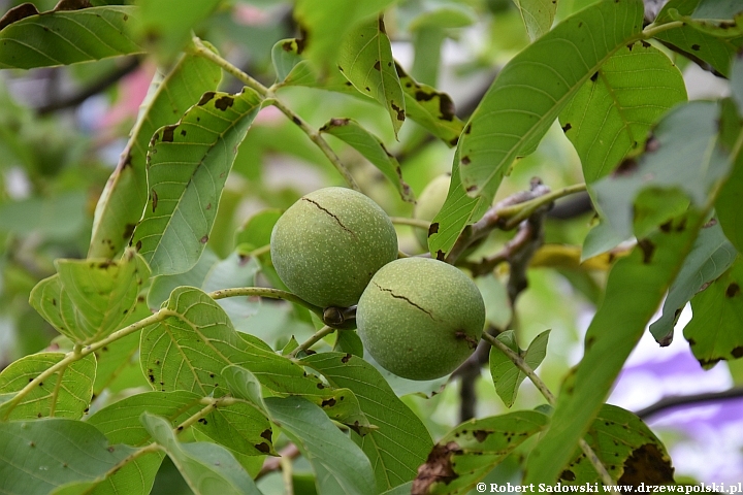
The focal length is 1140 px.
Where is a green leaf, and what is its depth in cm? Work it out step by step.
Location: (611, 345)
Edges: (532, 482), (691, 211)
Size in the image = sqrt((691 - 532)^2 + (482 - 211)^2) = 314 px
True size: about 9.0 cm
Distance = focal length * true size / size in the image = 1140 * 9.0 / 314 = 32.7 cm
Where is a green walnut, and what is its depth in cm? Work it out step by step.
Location: (331, 245)
Edges: (279, 276), (386, 213)
Size in the image = sqrt((386 - 279)^2 + (276 - 213)^2) = 124 px
True size: about 4.6 cm
Distance = focal length * true size / size in the image = 1140 * 4.6 / 124 = 42.3 cm
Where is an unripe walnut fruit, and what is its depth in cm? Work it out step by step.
Location: (420, 318)
Edges: (356, 318), (484, 318)
Size in the image = 484 - 356 = 128 px
True size: about 4.4 cm
Distance = focal length * true size / size in the image = 1140 * 4.4 / 128 = 39.2 cm
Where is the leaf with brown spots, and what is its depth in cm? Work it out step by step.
Location: (192, 178)
Edges: (153, 273), (227, 94)
Size in the image = sqrt((227 - 153)^2 + (273 - 94)^2) = 194 px
True size: about 7.4 cm
Distance = focal length * true size / size in the image = 1140 * 7.4 / 194 = 43.5 cm
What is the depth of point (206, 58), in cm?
46.8
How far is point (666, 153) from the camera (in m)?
0.319
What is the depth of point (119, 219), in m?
0.466
